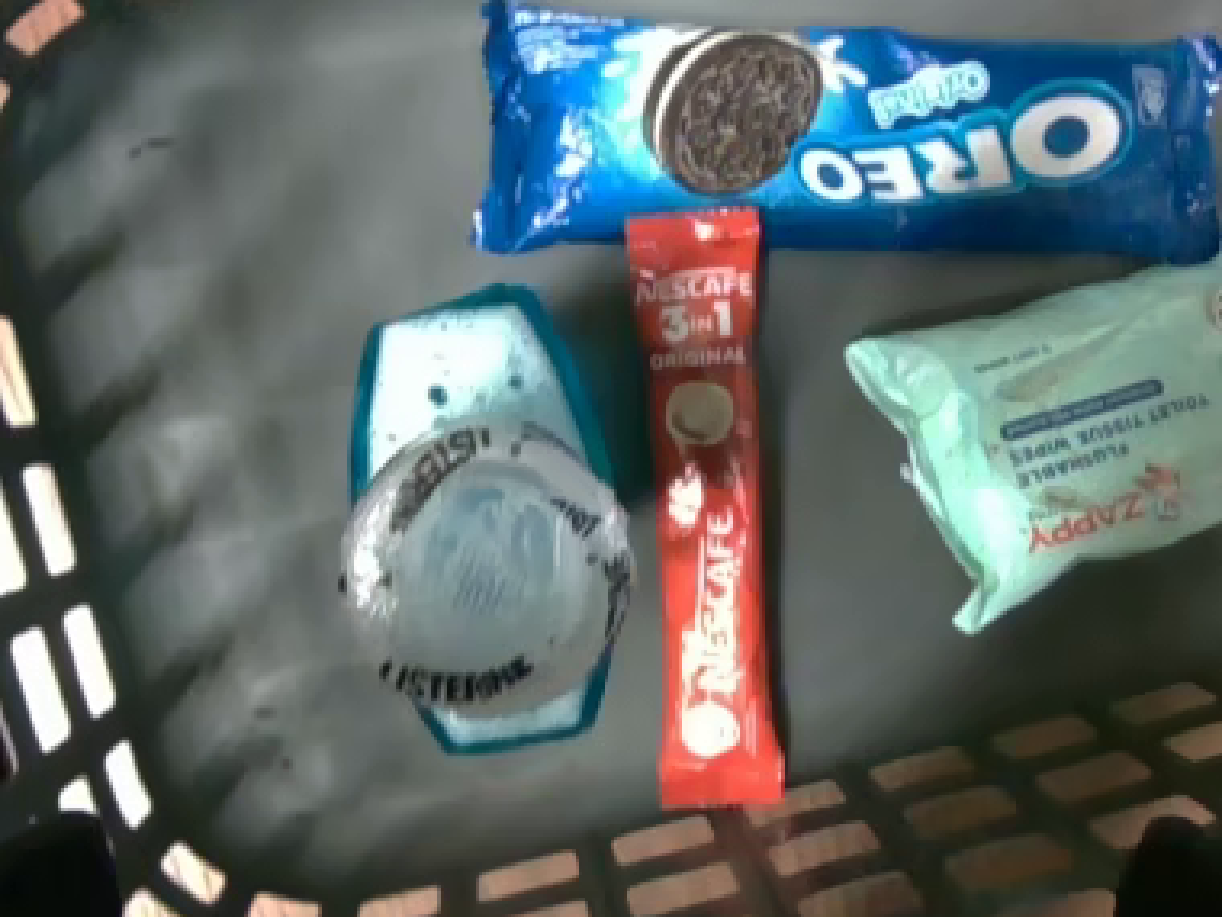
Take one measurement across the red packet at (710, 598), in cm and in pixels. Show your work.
True size ≈ 15.3 cm
Edge pixels: (692, 215), (720, 806)
Size in the image = √((720 − 692)² + (806 − 215)²) = 592 px
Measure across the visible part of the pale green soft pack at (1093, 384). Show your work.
True size ≈ 7.2 cm
Edge pixels: (1065, 293), (1146, 551)
Size in the image = √((1146 − 1065)² + (551 − 293)²) = 270 px
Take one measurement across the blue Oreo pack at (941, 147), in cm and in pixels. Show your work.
True size ≈ 19.0 cm
Edge pixels: (494, 126), (1210, 160)
Size in the image = √((1210 − 494)² + (160 − 126)²) = 717 px
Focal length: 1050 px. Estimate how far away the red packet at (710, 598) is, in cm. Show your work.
Depth = focal length × true size / size in the image = 1050 × 15.3 / 592 = 27.1 cm
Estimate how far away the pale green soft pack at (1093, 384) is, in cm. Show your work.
Depth = focal length × true size / size in the image = 1050 × 7.2 / 270 = 28.0 cm
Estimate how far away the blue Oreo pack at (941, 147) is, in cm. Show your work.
Depth = focal length × true size / size in the image = 1050 × 19.0 / 717 = 27.8 cm
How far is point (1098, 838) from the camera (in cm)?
23.8
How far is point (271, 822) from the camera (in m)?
0.278
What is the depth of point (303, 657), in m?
0.278
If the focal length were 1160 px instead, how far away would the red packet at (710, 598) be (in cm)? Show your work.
Depth = focal length × true size / size in the image = 1160 × 15.3 / 592 = 30.0 cm
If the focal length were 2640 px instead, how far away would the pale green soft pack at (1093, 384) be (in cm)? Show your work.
Depth = focal length × true size / size in the image = 2640 × 7.2 / 270 = 70.4 cm
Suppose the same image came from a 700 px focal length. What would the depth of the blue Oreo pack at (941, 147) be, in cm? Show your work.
Depth = focal length × true size / size in the image = 700 × 19.0 / 717 = 18.5 cm
